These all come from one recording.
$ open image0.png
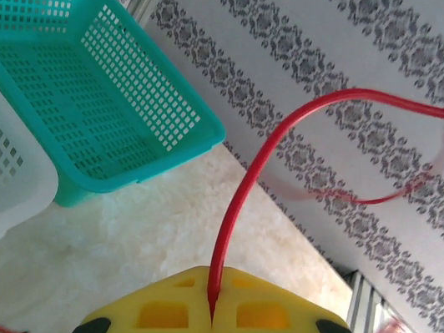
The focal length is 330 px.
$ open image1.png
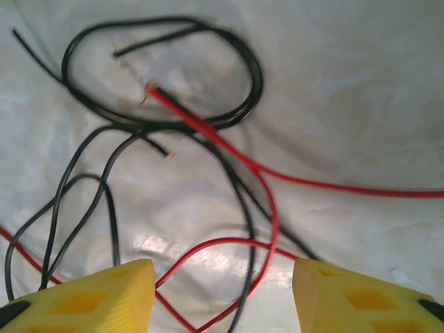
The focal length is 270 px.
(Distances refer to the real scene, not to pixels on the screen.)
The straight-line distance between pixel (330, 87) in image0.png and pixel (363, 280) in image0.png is thirty-nine centimetres.
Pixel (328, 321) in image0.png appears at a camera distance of six centimetres.
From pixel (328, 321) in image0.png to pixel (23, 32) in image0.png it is fifty-seven centimetres.
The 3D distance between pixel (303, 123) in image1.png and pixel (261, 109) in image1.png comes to two centimetres.
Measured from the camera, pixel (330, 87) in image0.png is sixty centimetres away.
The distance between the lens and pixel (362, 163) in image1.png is fourteen centimetres.
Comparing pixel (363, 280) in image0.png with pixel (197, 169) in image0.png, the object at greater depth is pixel (363, 280) in image0.png.
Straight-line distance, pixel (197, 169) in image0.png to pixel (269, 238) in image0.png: seventeen centimetres.
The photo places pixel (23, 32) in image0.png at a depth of forty-eight centimetres.
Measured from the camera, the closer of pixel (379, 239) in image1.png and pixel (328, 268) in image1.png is pixel (328, 268) in image1.png.
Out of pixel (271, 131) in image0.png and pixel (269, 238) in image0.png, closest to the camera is pixel (269, 238) in image0.png.
